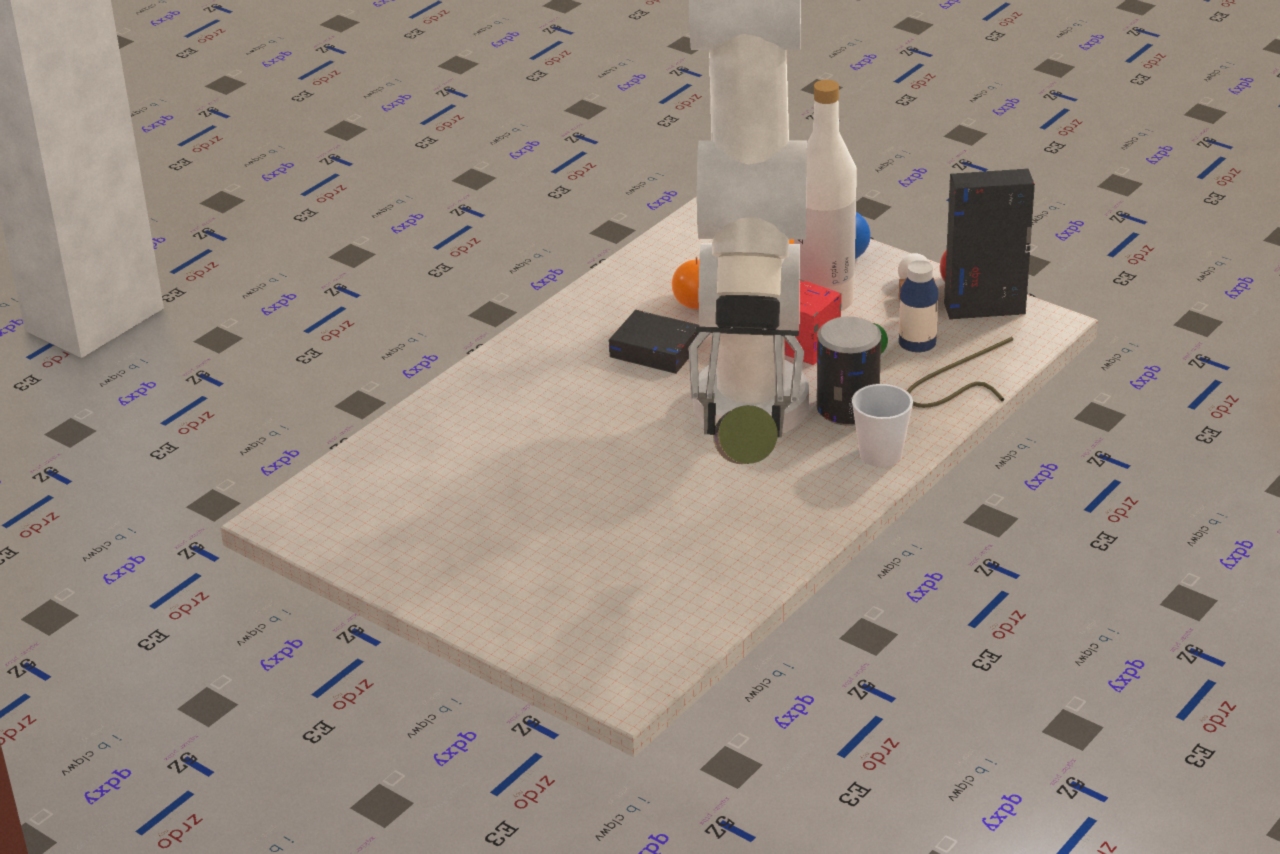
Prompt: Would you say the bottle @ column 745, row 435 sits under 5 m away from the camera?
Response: yes

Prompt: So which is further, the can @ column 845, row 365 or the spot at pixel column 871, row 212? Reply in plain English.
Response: The spot at pixel column 871, row 212 is deeper.

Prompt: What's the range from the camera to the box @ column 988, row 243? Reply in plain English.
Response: Looks like 3.02 m.

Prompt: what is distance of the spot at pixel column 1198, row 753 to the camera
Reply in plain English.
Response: The depth is 3.48 m.

